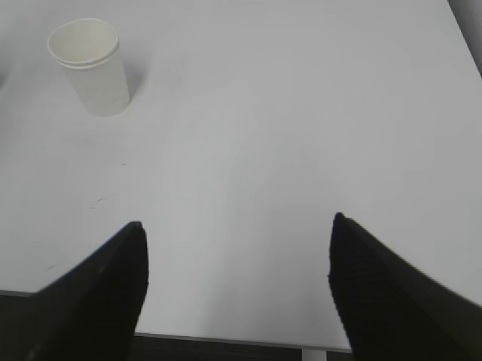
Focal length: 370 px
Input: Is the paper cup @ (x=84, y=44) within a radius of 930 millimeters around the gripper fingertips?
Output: yes
